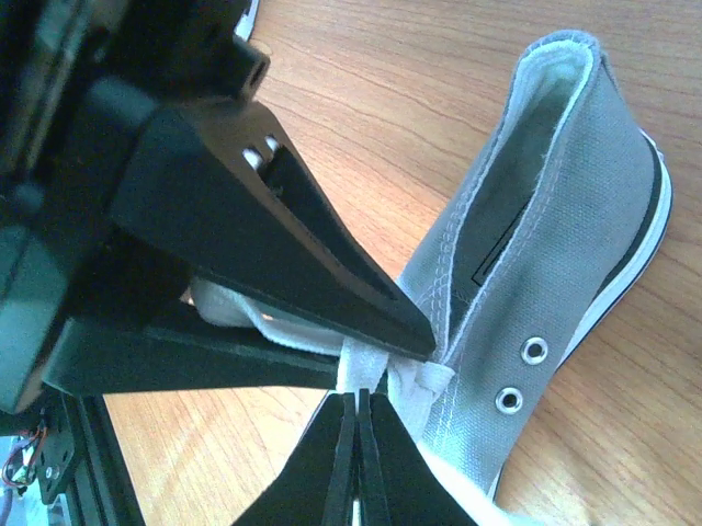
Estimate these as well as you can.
**in the picture how much farther away point column 680, row 382 is than point column 94, row 26
Round it. Reply in plain English.**
Roughly 7 centimetres farther from the camera.

**in the picture how much farther away point column 380, row 68 is than point column 336, row 232
Round it. Reply in plain English.**
Roughly 15 centimetres farther from the camera.

**in the picture how much farther away point column 630, row 309 is than point column 125, row 159
Round it. Reply in plain English.**
Roughly 9 centimetres farther from the camera.

**How far does point column 94, row 26 sit from point column 648, row 400? Round it. Reply in plain English.**
About 18 centimetres apart.

**Distance of point column 648, row 400 from the lens? Round it. Reply in plain English.**
14 centimetres or so.

**Report the point-to-point distance between point column 630, row 309 and point column 680, row 382. Round it. Reply in plain English.**
That's roughly 3 centimetres.

